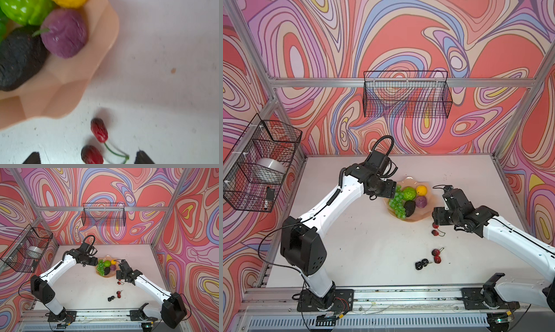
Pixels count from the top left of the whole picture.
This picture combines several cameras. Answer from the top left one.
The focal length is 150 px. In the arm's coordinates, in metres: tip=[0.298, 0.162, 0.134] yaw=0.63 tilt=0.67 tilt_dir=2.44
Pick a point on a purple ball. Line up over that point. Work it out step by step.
Purple ball: pixel (65, 33)
Going straight down, the gripper lands at: (100, 133)
Error right in the image ≈ -0.036 m
Error up in the image ≈ 0.108 m
Image right, in the arm's axes = (cos(yaw), sin(yaw)) = (cos(0.63), sin(0.63)) = (0.808, 0.589)
Image up, in the arm's axes = (-sin(yaw), cos(yaw)) = (-0.589, 0.808)
Move = error right × image right + error up × image up = -0.036 × (0.808, 0.589) + 0.108 × (-0.589, 0.808) = (-0.093, 0.066) m
Target = tip + move = (0.298, 0.162) + (-0.093, 0.066) = (0.205, 0.228) m
Length of the move = √((-0.093)² + 0.066²) = 0.114 m
Lined up before moving (within 0.02 m)? 0.114 ≥ 0.02, so no
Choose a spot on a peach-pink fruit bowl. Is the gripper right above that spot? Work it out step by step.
Peach-pink fruit bowl: pixel (45, 102)
Going straight down, the gripper lands at: (100, 133)
Error right in the image ≈ -0.067 m
Error up in the image ≈ 0.035 m
Image right, in the arm's axes = (cos(yaw), sin(yaw)) = (cos(0.63), sin(0.63)) = (0.808, 0.589)
Image up, in the arm's axes = (-sin(yaw), cos(yaw)) = (-0.589, 0.808)
Move = error right × image right + error up × image up = -0.067 × (0.808, 0.589) + 0.035 × (-0.589, 0.808) = (-0.075, -0.011) m
Target = tip + move = (0.298, 0.162) + (-0.075, -0.011) = (0.223, 0.151) m
Length of the move = √((-0.075)² + (-0.011)²) = 0.076 m
Lined up (within 0.02 m)? 0.076 ≥ 0.02, so no
